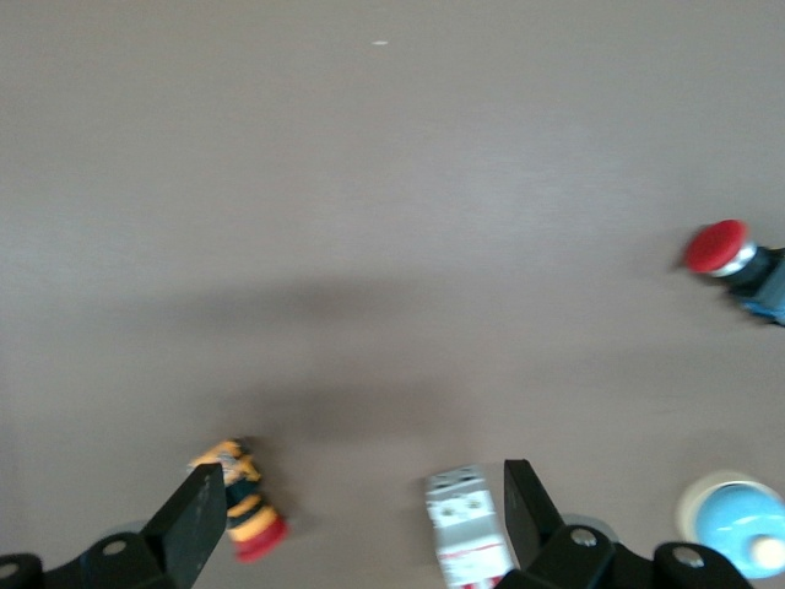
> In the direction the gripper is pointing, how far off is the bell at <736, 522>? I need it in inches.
I'd say 4.9 in.
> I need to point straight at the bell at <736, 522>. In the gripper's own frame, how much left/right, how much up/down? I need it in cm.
The gripper should go 23.0 cm right and 10.0 cm down.
